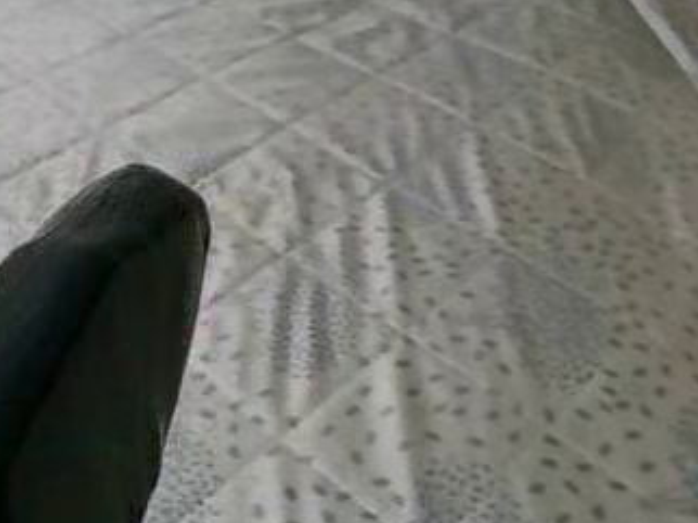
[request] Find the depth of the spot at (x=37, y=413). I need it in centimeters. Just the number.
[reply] 6.4
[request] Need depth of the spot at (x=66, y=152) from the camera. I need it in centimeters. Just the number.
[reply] 67.6
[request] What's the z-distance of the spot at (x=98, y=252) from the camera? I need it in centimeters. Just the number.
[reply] 7.7
